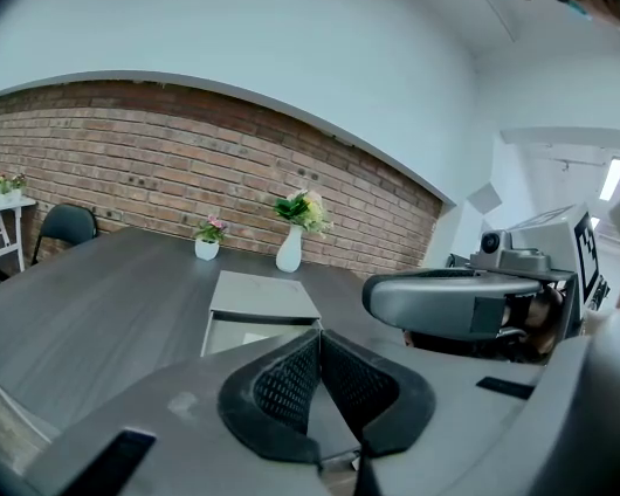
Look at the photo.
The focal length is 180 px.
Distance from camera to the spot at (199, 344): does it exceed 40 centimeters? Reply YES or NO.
NO.
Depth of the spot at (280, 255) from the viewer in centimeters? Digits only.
72.6
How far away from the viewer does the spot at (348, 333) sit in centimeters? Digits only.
42.8
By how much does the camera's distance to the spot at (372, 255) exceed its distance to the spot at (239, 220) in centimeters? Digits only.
29.5
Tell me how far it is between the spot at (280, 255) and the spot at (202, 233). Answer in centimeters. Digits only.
31.1
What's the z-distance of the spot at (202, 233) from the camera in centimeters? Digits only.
58.8
